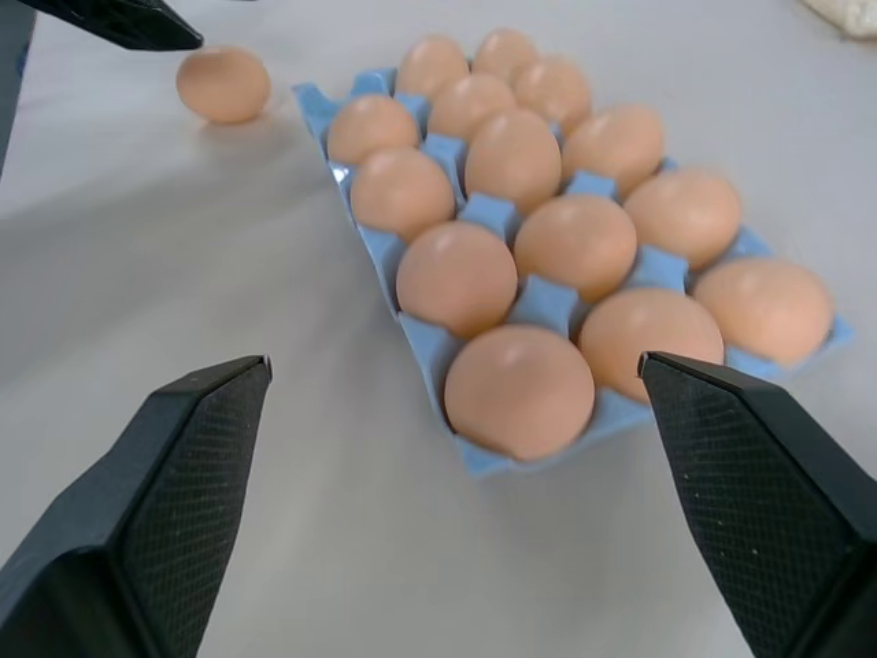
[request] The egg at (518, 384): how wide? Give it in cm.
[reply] 4.4 centimeters
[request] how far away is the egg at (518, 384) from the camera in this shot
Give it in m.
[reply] 0.154 meters
